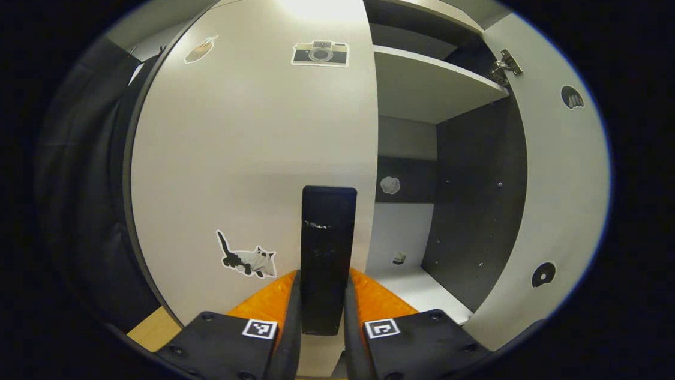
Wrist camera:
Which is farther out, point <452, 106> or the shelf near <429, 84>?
point <452, 106>
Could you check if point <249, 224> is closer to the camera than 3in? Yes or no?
No.
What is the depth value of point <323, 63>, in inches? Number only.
5.0
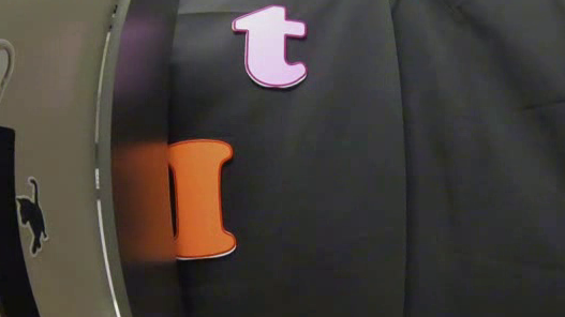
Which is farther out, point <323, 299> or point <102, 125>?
point <323, 299>
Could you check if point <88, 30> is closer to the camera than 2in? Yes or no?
No.
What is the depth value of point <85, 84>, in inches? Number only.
6.0
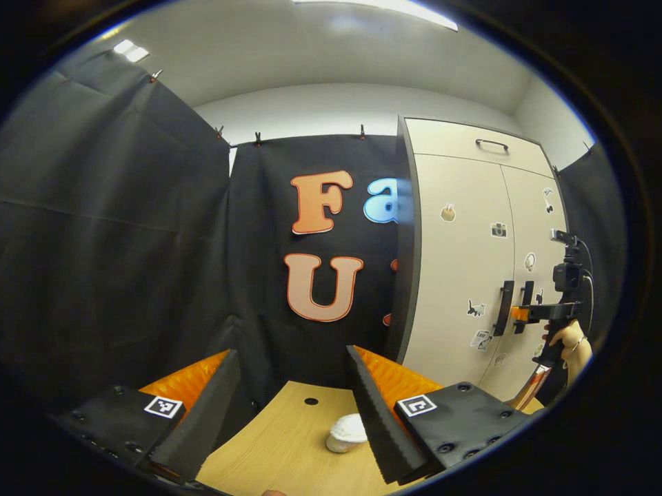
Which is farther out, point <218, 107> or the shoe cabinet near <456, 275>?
point <218, 107>
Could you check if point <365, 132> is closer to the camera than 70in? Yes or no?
Yes.
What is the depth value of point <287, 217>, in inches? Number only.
40.6
